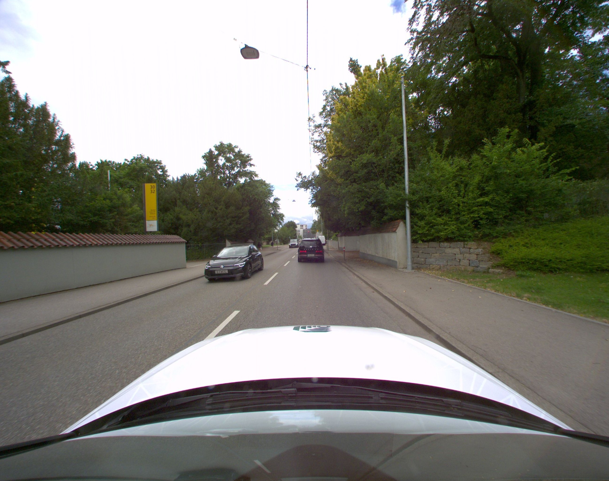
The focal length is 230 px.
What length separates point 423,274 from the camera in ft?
27.7

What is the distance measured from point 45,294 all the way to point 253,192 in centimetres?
2228

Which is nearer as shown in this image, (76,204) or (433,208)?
(433,208)

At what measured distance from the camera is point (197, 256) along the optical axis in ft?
73.7

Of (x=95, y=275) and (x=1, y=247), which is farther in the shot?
(x=95, y=275)

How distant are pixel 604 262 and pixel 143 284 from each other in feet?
50.5

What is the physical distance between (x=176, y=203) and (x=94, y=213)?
13.8 m

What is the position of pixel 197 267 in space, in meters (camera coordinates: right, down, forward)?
(-7.46, 1.89, 15.26)

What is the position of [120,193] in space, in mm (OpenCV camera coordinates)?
(-9206, -2218, 11137)

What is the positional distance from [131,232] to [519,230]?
57.5ft

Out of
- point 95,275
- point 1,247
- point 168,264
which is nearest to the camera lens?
point 1,247

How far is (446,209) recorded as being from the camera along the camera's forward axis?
9371 mm

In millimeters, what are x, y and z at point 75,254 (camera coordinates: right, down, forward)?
(-8300, 553, 8111)

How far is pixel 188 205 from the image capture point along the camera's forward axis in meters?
23.9

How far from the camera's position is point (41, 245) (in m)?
7.11

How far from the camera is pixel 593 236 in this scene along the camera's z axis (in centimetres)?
763

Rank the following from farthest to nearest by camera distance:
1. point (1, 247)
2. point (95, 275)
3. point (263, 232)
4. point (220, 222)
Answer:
1. point (263, 232)
2. point (220, 222)
3. point (95, 275)
4. point (1, 247)

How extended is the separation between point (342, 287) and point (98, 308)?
6635 mm

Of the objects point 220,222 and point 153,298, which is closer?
point 153,298

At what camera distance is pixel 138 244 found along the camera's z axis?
36.0 feet

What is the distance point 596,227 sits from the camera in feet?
26.8

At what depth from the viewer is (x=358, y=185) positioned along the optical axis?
12.2 metres

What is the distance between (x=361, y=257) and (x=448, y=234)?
28.2 feet
